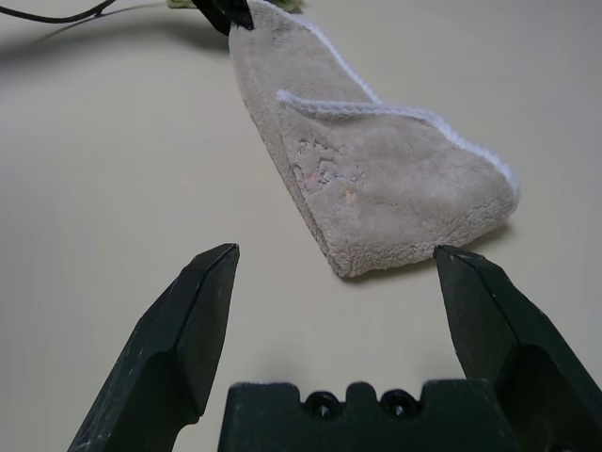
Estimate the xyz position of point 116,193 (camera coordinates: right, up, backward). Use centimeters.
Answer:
(-11.8, 2.2, -24.2)

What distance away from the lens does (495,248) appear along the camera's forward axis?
0.254 m

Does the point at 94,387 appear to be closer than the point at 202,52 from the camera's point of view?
Yes

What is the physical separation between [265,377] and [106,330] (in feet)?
0.269

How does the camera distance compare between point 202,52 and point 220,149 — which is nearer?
point 220,149

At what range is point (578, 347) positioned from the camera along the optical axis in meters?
0.211

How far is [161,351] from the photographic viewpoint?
0.074 meters

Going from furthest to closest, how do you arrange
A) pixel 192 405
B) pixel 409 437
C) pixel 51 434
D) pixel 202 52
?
pixel 202 52 → pixel 51 434 → pixel 192 405 → pixel 409 437

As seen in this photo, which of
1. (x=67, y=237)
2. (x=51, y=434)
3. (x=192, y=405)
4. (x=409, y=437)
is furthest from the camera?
(x=67, y=237)

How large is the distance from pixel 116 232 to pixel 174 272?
0.155 ft

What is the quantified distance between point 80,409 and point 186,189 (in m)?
0.142

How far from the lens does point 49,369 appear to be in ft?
0.550

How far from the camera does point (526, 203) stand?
291mm

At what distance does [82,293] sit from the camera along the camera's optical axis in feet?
0.635

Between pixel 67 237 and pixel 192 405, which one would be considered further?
pixel 67 237

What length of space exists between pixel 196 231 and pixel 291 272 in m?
0.065

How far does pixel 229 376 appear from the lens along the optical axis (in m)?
0.176

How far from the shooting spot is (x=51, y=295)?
191mm

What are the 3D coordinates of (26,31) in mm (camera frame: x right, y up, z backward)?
(-272, 198, -370)

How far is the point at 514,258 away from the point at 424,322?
3.66 inches

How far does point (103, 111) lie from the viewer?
29.8cm

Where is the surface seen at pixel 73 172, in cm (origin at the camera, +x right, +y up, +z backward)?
(-15.1, 3.7, -24.9)

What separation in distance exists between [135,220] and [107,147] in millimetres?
79
